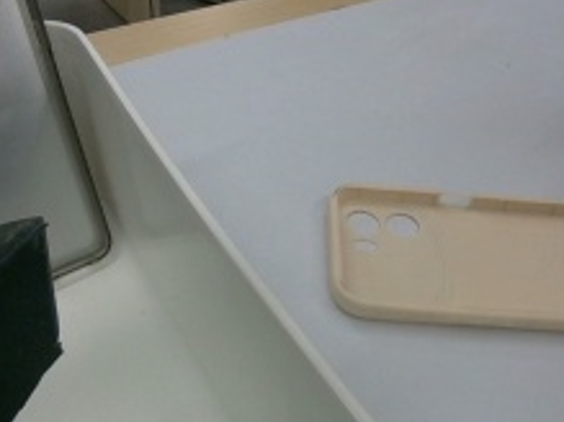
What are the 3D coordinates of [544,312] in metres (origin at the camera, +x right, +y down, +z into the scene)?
(0.120, 0.047, 0.258)

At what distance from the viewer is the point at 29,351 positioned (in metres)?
0.082

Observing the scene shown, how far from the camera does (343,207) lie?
0.995 feet

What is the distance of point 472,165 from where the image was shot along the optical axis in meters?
0.343

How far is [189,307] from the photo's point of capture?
204 millimetres

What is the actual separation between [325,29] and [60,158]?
0.292 metres

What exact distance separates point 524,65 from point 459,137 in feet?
0.416

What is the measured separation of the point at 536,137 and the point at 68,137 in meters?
0.293

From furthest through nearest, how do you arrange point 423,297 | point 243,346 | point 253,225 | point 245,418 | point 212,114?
1. point 212,114
2. point 253,225
3. point 423,297
4. point 245,418
5. point 243,346

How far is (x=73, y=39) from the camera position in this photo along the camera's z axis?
0.760ft

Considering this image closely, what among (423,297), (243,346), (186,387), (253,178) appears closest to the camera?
(243,346)

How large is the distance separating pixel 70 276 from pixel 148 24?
31.4cm

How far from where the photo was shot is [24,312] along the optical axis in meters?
0.081

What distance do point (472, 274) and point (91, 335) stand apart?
0.587ft

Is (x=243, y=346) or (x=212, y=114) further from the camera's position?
(x=212, y=114)

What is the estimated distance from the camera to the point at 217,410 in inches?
8.34

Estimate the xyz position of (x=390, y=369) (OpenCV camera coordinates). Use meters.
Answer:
(0.045, 0.066, 0.234)

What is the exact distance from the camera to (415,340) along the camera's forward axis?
9.68 inches

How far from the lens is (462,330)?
0.252 m

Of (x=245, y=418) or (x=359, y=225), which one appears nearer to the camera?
(x=245, y=418)

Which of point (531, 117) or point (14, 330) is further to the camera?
point (531, 117)

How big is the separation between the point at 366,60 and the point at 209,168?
0.178m

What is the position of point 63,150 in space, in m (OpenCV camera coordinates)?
(-0.094, -0.026, 0.238)
